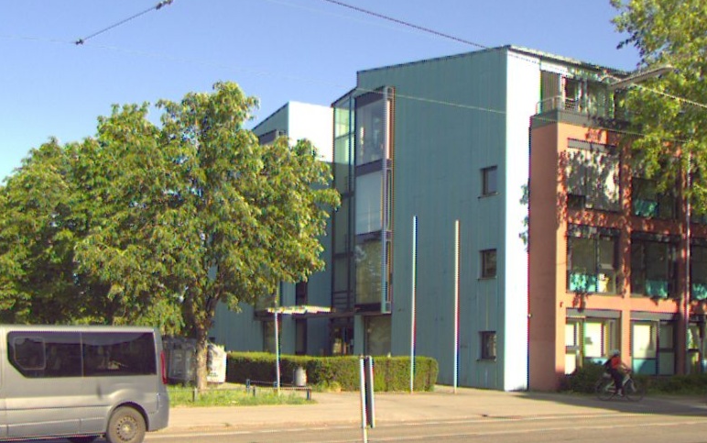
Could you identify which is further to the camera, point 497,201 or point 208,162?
point 497,201

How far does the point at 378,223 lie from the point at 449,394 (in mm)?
15278

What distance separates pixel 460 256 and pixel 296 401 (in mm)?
16888

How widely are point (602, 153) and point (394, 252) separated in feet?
31.2

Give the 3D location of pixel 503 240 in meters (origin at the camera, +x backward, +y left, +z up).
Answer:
(-37.67, -5.78, -0.82)

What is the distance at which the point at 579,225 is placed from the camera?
3854cm

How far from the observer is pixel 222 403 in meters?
22.2

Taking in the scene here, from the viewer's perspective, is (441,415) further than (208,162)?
No

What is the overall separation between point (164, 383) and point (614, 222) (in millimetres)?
28968

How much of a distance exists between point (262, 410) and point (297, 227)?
6.30 m

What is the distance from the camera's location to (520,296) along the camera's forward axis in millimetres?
38025

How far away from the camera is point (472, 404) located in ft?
84.6

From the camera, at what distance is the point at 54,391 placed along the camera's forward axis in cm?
1292

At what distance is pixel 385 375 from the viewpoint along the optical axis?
110ft

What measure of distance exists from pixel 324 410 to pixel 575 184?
66.2 feet

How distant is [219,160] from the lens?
25.2m

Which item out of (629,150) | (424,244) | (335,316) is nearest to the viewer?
(629,150)

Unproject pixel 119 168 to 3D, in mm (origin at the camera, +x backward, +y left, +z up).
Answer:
(-32794, 8593, 1950)

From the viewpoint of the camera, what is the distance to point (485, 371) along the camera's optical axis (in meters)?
37.6

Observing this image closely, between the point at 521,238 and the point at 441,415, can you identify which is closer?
the point at 441,415

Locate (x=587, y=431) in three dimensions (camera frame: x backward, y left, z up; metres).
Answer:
(-16.83, -4.14, -3.65)

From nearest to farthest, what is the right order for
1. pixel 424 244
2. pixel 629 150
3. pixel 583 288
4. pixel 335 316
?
pixel 629 150 < pixel 583 288 < pixel 424 244 < pixel 335 316

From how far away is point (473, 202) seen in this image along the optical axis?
128ft
